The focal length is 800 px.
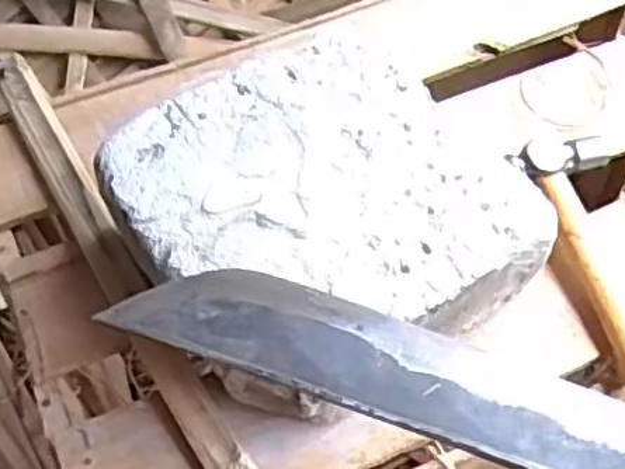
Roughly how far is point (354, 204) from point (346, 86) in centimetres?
8.3

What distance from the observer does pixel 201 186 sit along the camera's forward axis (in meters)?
0.433

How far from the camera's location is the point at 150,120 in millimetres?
459

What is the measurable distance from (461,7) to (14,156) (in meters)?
0.361

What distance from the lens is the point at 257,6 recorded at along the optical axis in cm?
96.7

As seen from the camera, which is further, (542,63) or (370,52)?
(542,63)

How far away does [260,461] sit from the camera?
1.441 ft

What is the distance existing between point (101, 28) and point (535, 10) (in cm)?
54.2

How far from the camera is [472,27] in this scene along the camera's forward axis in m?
0.625

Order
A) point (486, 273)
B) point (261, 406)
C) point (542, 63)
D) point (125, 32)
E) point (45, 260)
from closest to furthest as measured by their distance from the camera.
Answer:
point (486, 273) → point (261, 406) → point (45, 260) → point (542, 63) → point (125, 32)

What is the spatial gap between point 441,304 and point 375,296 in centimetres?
3.5

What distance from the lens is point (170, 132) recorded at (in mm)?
454

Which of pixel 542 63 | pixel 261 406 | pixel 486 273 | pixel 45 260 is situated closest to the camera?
pixel 486 273

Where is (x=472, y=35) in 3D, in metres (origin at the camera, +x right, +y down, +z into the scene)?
(0.125, -0.155, 0.620)

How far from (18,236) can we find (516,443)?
1.382 ft

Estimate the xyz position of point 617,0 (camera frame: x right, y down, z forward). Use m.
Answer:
(0.244, -0.187, 0.634)

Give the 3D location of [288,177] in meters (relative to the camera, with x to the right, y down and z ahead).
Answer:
(-0.013, -0.031, 0.434)

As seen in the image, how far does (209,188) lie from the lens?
1.413 feet

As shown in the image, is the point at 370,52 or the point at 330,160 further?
the point at 370,52

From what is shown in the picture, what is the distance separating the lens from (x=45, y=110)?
0.578 meters

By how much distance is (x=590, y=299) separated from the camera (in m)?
0.481

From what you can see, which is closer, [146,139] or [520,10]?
[146,139]

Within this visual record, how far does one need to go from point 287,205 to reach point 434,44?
25.7 cm
